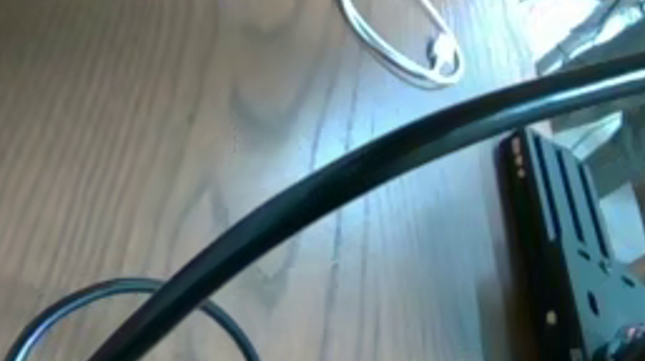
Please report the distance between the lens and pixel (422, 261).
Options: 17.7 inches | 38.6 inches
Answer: 17.7 inches
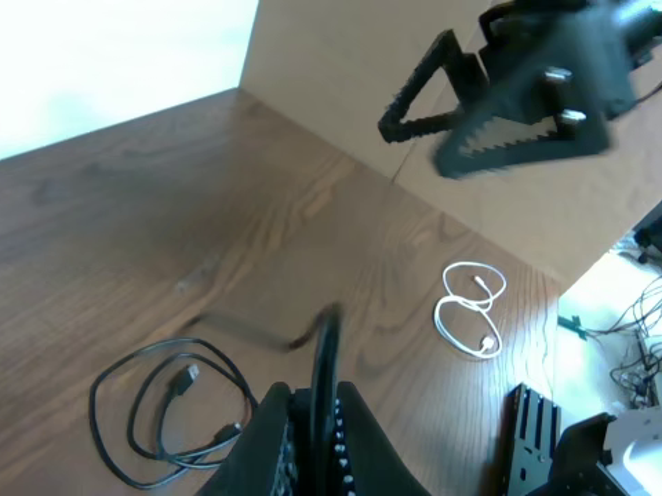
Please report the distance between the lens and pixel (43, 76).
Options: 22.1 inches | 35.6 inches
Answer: 22.1 inches
